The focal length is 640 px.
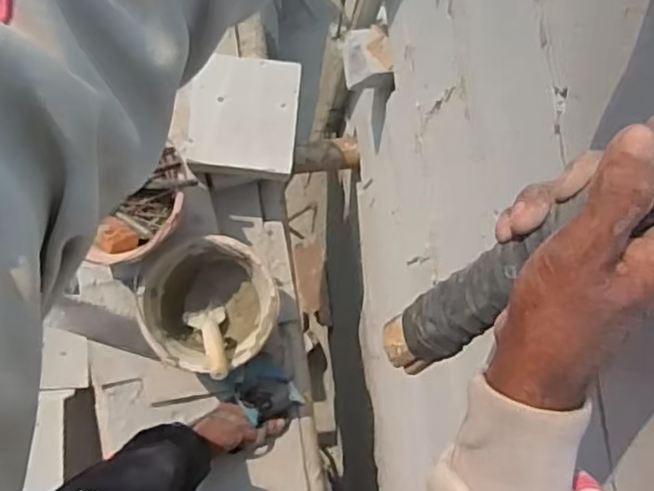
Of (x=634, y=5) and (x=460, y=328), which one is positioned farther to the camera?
(x=634, y=5)

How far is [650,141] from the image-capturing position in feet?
0.903

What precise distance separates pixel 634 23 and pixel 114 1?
0.325 m

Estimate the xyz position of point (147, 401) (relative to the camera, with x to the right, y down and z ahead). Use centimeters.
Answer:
(-36.6, 31.8, 130.7)

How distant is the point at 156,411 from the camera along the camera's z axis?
1.322 m

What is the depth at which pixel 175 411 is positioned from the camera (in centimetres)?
132.1

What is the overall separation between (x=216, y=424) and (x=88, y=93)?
120.4 cm

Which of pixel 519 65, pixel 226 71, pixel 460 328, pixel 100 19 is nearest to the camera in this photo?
pixel 100 19

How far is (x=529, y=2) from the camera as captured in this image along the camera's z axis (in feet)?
1.748

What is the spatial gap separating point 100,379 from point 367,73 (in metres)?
0.804

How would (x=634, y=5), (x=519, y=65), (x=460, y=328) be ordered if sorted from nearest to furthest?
1. (x=460, y=328)
2. (x=634, y=5)
3. (x=519, y=65)

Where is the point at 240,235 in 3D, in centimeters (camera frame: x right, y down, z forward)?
(-18.1, -2.0, 135.0)

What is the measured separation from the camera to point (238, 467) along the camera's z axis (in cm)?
131.1

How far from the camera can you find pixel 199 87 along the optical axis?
1241 millimetres

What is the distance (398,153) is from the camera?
109.3 cm

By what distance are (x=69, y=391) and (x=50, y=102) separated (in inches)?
55.49

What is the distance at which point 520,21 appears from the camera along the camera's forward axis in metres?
0.550

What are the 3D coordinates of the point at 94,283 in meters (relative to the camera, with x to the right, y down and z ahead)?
(-0.478, 0.077, 1.317)

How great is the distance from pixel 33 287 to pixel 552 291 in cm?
20.8

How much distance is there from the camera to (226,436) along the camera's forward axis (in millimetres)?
1272

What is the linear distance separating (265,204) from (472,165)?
718 mm

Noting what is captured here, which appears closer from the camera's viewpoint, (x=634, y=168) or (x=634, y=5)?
(x=634, y=168)

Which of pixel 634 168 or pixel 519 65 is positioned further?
pixel 519 65
